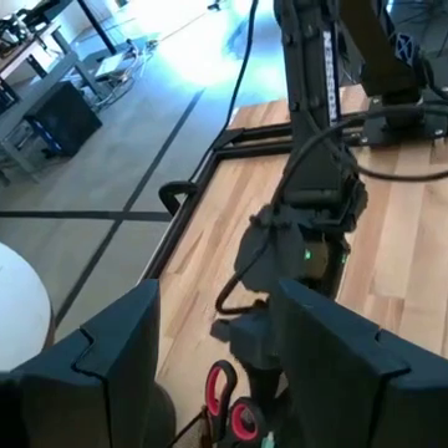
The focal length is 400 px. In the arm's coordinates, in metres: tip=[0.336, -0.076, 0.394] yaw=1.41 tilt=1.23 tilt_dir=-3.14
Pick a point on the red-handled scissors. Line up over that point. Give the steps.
Red-handled scissors: pixel (238, 424)
Spot straight below the gripper: below the image
Gap right in the image: about -0.093 m
Gap up in the image: about 0.091 m
Image right, in the arm's axes = (cos(yaw), sin(yaw)) = (cos(1.41), sin(1.41)) = (0.160, 0.987)
Image up, in the arm's axes = (-sin(yaw), cos(yaw)) = (-0.987, 0.160)
Move = gap right * image right + gap up * image up = -0.093 * (0.160, 0.987) + 0.091 * (-0.987, 0.160) = (-0.105, -0.077) m
Goal = tip + move = (0.336, -0.076) + (-0.105, -0.077) = (0.231, -0.153) m
Distance to move = sqrt((-0.105)^2 + (-0.077)^2) = 0.130 m
Lined up before the move (within 0.02 m)? 0.130 >= 0.02, so no
